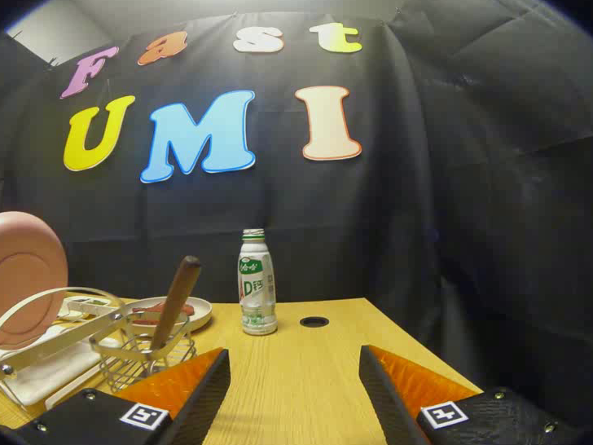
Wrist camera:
3D dist the spoon seen at x=176, y=292 to the table seen at x=292, y=416: 0.15 meters.
closer to camera (the point at x=305, y=412 vs the point at x=343, y=54): The point at x=305, y=412.
viewer distance to the table seen at x=292, y=416: 0.16 meters.
depth of the spoon seen at x=176, y=292: 0.18 meters.
the point at x=335, y=151 depth value: 0.71 meters.
depth of the point at x=482, y=297: 0.49 meters.
the point at x=440, y=119 distance from lens: 0.65 meters.
lens-to-point at x=127, y=107 distance: 0.71 meters.
